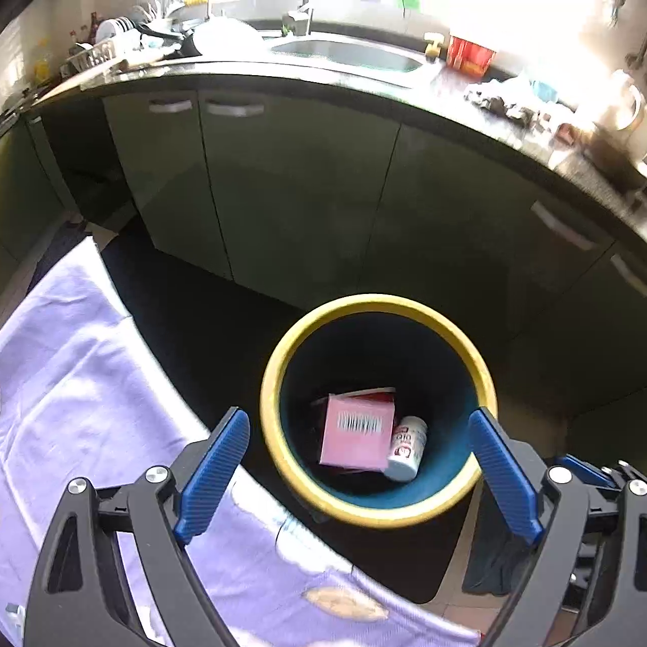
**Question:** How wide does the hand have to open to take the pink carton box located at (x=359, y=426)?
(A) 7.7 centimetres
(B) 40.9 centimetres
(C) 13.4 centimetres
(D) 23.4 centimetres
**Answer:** (A)

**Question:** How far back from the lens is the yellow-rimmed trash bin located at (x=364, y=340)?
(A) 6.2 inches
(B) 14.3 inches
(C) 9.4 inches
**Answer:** (B)

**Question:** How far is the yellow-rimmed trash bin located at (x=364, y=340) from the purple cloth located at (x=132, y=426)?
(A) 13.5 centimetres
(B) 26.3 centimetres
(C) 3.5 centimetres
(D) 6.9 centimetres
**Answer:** (B)

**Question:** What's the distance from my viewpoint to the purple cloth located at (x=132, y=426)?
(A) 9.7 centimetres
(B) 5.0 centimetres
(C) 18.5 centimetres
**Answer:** (C)

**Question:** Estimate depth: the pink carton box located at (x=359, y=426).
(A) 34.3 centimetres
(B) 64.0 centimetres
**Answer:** (A)

